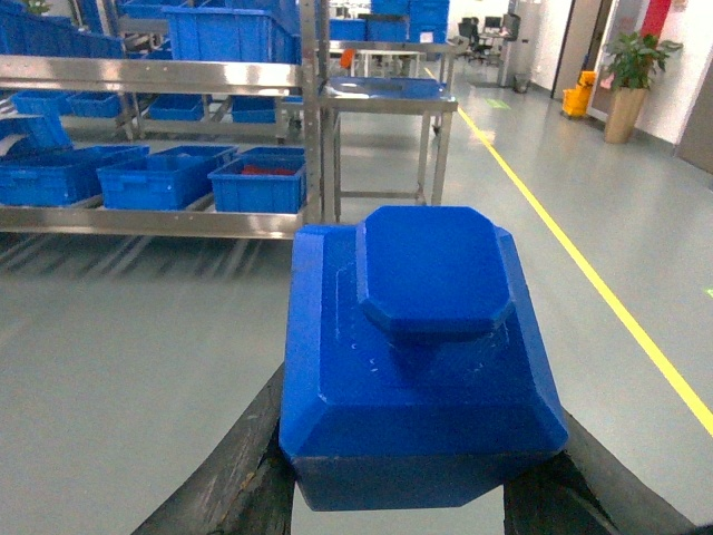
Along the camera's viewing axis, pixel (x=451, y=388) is 6.7 centimeters out.
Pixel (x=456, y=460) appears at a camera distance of 7.0 centimeters.
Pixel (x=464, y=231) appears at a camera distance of 7.0 centimeters.
